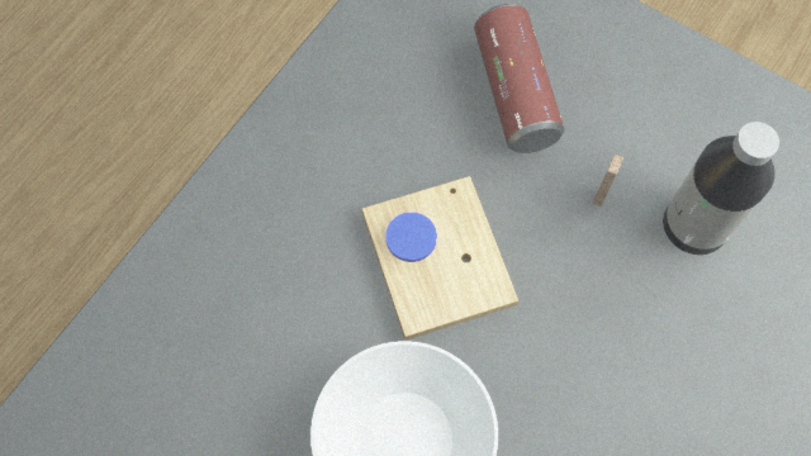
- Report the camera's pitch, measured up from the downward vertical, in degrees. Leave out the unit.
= 22
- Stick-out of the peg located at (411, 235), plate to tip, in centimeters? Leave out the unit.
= 0.6
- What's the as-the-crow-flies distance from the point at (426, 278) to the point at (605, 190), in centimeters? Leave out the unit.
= 17.4
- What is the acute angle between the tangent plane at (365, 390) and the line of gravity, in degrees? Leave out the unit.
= 42
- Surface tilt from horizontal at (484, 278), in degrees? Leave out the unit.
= 0
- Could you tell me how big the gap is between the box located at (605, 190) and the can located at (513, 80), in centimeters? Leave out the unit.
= 5.3
